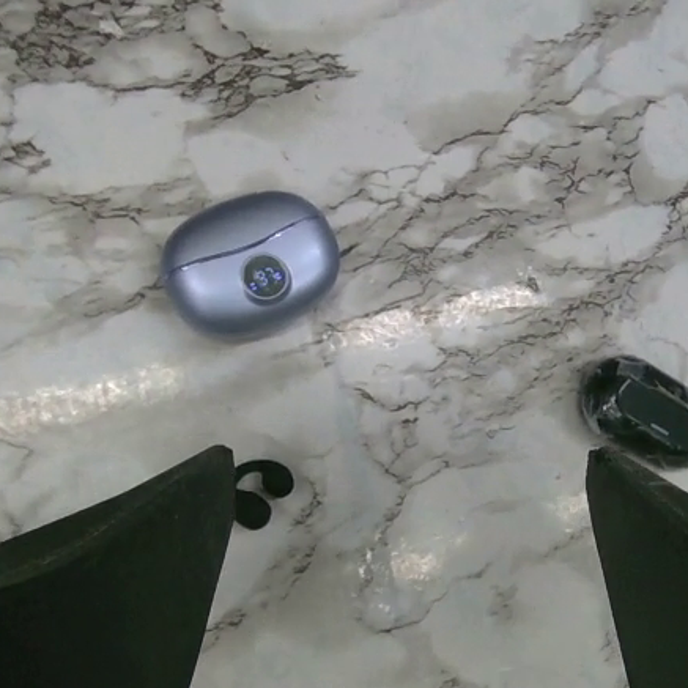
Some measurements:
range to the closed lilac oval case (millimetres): 213
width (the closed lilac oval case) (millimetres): 61
